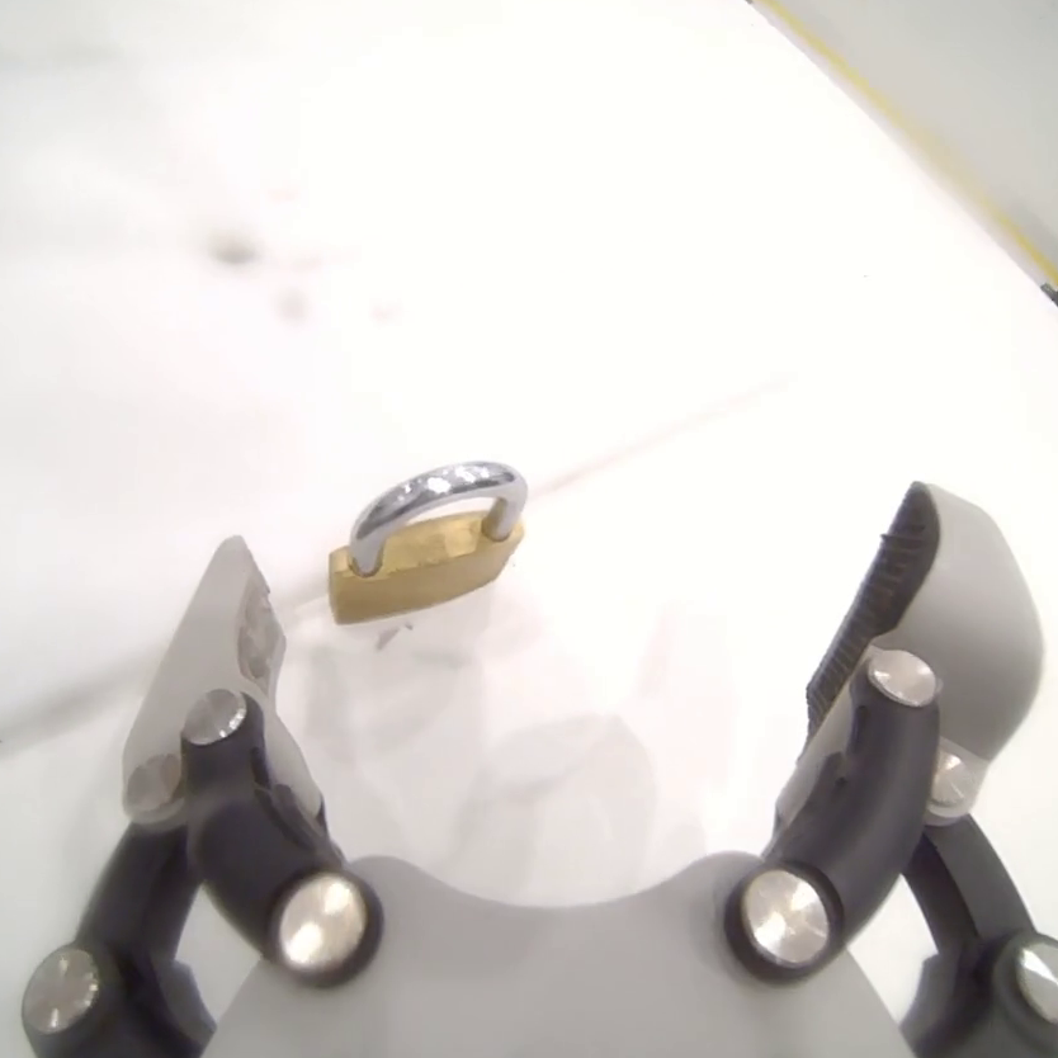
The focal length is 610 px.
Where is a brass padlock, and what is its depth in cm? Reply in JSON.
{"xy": [425, 557], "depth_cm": 14.4}
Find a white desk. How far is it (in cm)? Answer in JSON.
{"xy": [89, 116], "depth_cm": 19.9}
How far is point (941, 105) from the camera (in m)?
1.72
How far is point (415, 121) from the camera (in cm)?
25.3
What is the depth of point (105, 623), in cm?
14.4
